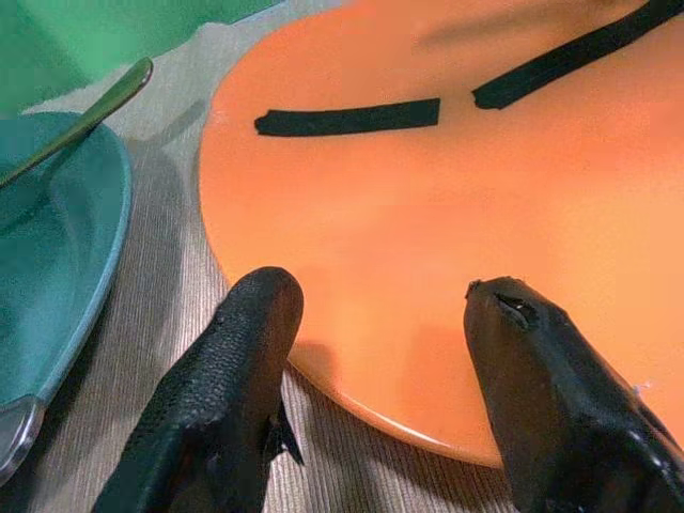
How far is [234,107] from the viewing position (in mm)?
204

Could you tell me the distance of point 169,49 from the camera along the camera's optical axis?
0.296 meters

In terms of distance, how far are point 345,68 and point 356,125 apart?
0.138 feet

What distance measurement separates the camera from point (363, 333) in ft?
0.391

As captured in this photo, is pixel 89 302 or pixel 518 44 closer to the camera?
pixel 89 302

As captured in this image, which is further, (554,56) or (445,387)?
(554,56)

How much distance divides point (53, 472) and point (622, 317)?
167 mm

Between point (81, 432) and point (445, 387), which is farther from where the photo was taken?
point (81, 432)

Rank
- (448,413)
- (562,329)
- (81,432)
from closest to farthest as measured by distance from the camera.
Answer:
1. (562,329)
2. (448,413)
3. (81,432)

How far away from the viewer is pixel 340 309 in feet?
0.414

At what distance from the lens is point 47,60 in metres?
0.287

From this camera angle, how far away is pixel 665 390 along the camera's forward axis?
0.095m

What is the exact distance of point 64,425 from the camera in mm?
139

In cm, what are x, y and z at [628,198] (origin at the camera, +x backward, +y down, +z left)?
(-12.7, -1.7, -8.3)

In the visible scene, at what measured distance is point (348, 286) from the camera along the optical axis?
0.131m

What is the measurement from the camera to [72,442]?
0.135 meters

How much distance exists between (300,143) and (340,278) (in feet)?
0.240

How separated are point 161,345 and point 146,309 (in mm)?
19

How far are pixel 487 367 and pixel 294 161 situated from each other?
0.116 meters

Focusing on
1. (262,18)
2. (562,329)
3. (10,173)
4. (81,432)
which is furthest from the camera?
(262,18)

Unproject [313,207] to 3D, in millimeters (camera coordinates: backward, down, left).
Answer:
(-156, -17, 11)

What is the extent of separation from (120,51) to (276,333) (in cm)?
29.2

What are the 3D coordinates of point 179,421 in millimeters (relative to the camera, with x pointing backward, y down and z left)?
(-58, 22, 22)
